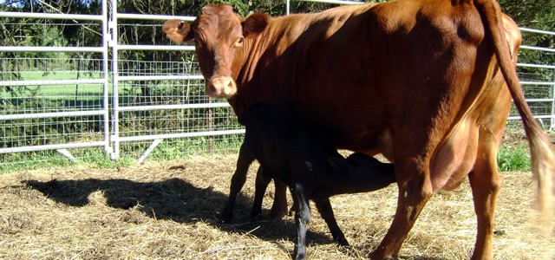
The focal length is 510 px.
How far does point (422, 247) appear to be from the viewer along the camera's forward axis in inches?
156

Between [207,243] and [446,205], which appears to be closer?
[207,243]

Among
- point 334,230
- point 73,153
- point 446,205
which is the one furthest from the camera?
point 73,153

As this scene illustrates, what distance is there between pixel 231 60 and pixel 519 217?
3.04 m

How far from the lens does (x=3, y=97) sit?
661 centimetres

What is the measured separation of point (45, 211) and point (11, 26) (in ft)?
13.6

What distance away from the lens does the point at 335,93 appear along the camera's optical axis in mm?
3652

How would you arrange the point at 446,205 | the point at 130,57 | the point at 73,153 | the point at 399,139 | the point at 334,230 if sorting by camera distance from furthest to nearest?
the point at 130,57 → the point at 73,153 → the point at 446,205 → the point at 334,230 → the point at 399,139

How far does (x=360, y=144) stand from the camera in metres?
3.82

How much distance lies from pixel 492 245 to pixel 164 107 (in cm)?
449

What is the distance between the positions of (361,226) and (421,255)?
664 mm

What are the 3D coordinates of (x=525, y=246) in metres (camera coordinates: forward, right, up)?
(4.04, 1.95, -0.92)

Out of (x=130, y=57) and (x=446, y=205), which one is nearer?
(x=446, y=205)

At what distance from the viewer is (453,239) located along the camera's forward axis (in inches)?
163

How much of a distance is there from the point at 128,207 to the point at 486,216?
300 cm

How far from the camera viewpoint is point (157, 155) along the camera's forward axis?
282 inches

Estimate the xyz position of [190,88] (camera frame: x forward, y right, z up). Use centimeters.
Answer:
(797, -135, 64)

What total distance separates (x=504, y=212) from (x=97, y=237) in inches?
145

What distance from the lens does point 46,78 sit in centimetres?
784

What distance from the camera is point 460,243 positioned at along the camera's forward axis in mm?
4055

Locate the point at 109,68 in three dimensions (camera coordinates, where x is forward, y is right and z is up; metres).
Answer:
(8.31, -2.71, 1.00)

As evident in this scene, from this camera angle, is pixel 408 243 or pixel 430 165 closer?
pixel 430 165

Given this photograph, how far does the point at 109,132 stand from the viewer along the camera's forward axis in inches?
286
